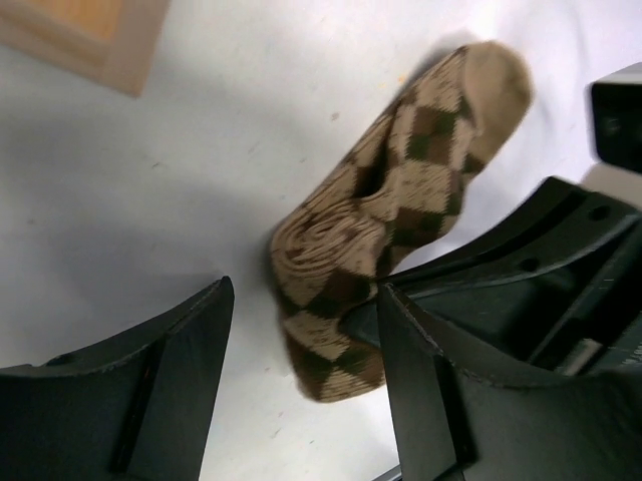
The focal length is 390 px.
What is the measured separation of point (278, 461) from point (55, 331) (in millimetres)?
177

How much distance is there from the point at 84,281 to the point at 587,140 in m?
0.494

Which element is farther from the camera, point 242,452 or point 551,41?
point 551,41

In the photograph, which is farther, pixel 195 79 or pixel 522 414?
pixel 195 79

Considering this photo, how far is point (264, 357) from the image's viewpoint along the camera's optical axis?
0.634 feet

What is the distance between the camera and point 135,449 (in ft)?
0.238

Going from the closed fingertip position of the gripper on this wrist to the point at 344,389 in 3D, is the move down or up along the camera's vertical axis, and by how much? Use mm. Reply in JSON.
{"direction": "down", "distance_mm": 50}

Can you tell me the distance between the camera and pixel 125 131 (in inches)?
4.31

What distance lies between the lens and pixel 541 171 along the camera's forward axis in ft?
1.197

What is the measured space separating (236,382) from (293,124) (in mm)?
121

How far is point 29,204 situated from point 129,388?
63 mm

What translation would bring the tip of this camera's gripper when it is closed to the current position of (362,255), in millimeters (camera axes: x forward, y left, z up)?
(6, -23, 13)

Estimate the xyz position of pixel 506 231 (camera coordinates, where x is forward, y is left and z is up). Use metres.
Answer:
(0.177, -0.085, 0.005)

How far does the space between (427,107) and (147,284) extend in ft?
0.468

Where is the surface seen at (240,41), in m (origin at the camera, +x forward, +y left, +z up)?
(0.121, 0.025, 0.063)

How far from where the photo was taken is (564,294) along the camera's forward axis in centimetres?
16.0

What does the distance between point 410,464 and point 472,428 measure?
4.7 centimetres

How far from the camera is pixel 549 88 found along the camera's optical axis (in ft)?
0.981

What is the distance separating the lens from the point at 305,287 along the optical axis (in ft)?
0.516

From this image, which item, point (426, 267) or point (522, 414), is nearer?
point (522, 414)

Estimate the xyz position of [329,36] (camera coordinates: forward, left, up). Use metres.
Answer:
(0.143, -0.004, 0.076)

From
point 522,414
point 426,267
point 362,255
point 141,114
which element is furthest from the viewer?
point 426,267

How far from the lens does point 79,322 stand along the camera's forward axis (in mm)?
122

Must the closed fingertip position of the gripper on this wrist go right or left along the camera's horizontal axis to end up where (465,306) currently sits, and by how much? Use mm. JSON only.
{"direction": "right", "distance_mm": 68}

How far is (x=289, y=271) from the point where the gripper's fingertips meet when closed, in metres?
0.011

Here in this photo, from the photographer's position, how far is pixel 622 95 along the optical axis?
16.9 cm

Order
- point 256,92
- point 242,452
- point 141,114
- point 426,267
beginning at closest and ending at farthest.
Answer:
point 141,114, point 256,92, point 426,267, point 242,452
